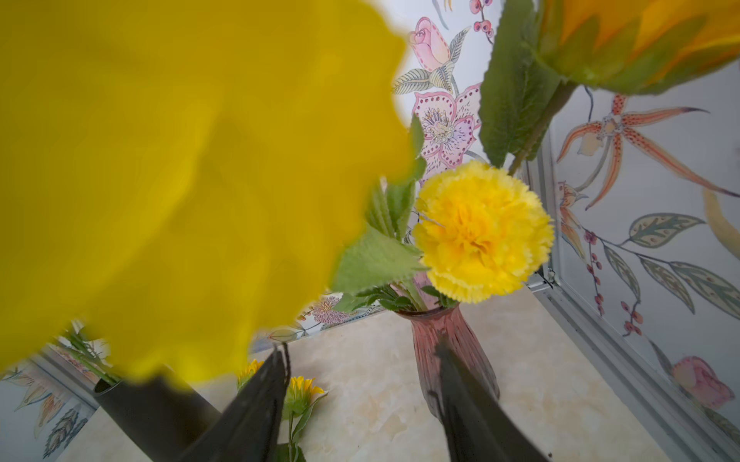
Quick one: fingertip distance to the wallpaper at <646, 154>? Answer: approx. 37.2 cm
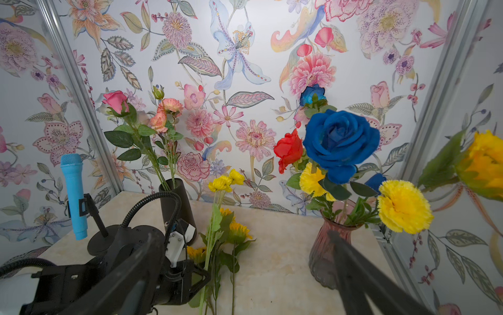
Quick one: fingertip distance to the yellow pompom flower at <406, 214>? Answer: approx. 26.9 cm
